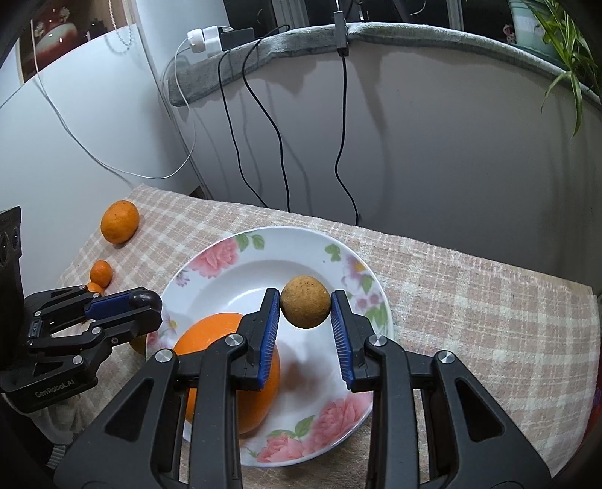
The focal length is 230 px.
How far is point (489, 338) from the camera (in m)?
0.12
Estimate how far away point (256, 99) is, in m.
0.35
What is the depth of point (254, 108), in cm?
36.9
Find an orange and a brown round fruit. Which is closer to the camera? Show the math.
Orange: pixel (120, 221), depth ≈ 26.7 cm
Brown round fruit: pixel (304, 298), depth ≈ 11.1 cm
Compare the depths: 11.1 < 26.7
Closer to the camera: brown round fruit
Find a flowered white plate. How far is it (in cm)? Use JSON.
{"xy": [314, 411], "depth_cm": 10.6}
